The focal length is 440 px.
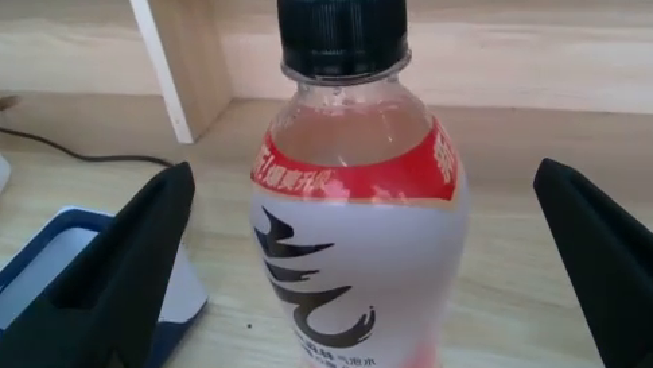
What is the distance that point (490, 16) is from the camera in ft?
1.249

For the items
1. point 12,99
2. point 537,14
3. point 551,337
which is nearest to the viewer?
point 551,337

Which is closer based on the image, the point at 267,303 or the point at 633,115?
the point at 267,303

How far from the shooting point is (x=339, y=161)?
11.0 cm

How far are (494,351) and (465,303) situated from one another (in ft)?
0.105

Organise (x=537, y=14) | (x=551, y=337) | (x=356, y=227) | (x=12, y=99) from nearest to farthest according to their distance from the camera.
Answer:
(x=356, y=227) → (x=551, y=337) → (x=537, y=14) → (x=12, y=99)

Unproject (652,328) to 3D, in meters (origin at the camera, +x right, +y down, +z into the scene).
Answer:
(0.057, 0.025, 0.075)

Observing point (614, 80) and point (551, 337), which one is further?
point (614, 80)

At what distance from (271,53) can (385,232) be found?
0.387 meters

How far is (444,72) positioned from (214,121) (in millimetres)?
236

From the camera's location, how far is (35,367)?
64mm

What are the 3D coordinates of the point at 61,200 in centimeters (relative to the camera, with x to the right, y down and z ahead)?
(-22.7, 1.4, 38.0)

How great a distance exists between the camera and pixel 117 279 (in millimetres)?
80

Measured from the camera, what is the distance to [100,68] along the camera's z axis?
53.9cm

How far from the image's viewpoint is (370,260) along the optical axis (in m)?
0.113

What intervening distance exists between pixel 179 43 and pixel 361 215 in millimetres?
351

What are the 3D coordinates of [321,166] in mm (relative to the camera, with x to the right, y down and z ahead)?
(-1, -4, 111)

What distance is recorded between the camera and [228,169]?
0.390 meters

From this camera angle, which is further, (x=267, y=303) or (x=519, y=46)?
(x=519, y=46)

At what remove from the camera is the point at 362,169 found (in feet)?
0.358

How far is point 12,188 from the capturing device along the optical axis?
405 millimetres

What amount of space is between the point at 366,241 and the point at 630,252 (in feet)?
0.185

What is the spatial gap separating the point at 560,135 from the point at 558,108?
4.8cm
